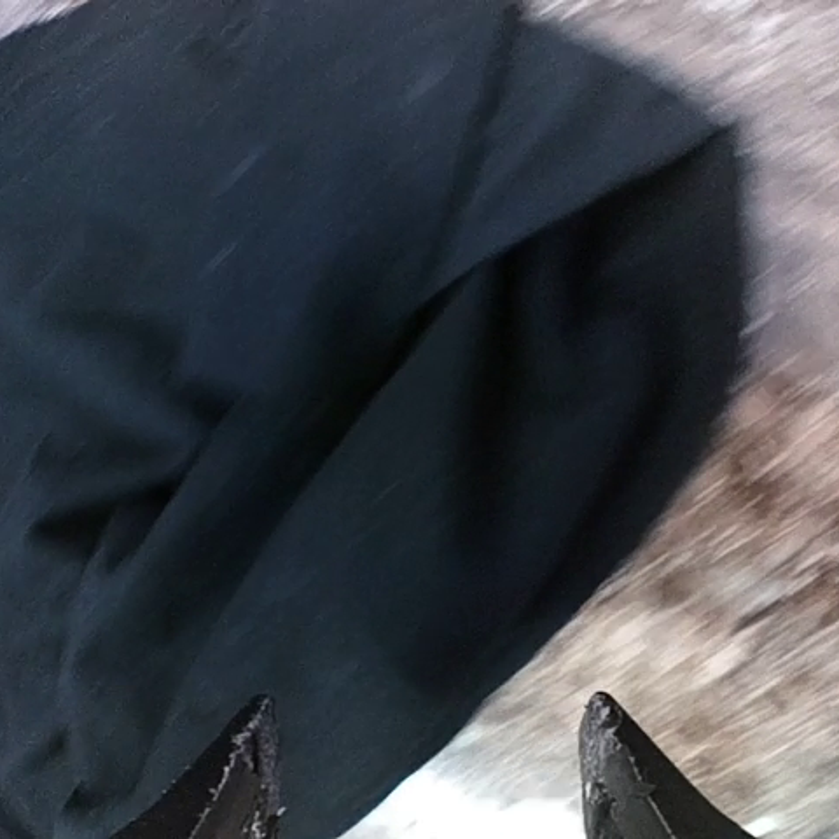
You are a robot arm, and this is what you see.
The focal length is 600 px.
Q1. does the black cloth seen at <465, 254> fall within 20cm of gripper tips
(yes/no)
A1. yes

